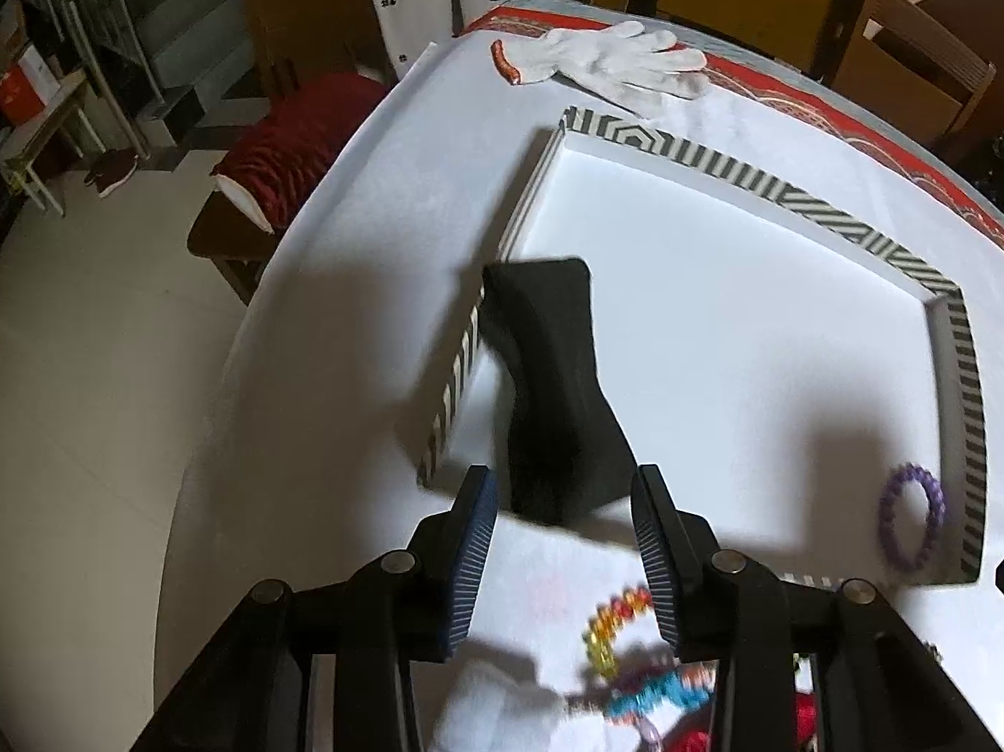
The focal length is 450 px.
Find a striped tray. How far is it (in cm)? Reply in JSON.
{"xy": [672, 159], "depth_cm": 25.2}
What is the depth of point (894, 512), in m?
0.207
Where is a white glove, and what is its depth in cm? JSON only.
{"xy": [623, 64], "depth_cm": 31.0}
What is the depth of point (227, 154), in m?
0.610
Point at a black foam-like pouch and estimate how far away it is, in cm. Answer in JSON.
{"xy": [571, 460], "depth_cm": 16.4}
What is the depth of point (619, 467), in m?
0.177
